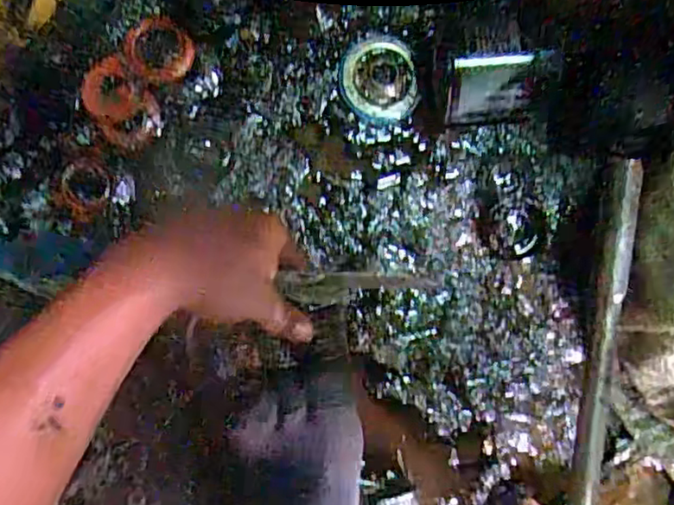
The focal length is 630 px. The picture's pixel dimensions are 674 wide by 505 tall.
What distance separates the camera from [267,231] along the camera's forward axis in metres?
0.489

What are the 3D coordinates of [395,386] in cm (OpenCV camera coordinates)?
(4.6, 10.6, 49.9)

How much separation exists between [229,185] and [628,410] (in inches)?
14.11

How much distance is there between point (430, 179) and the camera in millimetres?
492

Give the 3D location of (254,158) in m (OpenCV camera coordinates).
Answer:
(-0.064, -0.072, 0.488)

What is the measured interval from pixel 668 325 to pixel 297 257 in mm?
256

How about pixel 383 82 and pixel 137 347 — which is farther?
pixel 383 82

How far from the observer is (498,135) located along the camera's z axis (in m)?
0.490

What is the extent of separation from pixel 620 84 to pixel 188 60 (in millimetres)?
319

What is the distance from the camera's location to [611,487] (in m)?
0.501

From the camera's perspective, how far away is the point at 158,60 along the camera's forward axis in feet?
1.563

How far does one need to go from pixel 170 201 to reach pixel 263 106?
4.03 inches

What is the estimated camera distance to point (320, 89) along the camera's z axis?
1.588 ft

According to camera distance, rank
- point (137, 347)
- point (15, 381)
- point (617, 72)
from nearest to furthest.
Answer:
point (15, 381)
point (137, 347)
point (617, 72)

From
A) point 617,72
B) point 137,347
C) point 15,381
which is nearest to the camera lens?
point 15,381

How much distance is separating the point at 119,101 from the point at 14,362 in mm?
272

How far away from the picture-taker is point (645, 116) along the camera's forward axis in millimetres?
449

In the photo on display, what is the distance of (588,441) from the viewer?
0.366 m

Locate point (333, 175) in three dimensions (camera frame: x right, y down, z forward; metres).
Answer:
(-0.002, -0.059, 0.489)

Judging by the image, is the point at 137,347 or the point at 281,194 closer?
the point at 137,347

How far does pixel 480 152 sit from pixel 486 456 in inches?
9.47

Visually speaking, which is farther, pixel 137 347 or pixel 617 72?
pixel 617 72

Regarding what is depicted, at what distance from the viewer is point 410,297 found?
1.622 ft
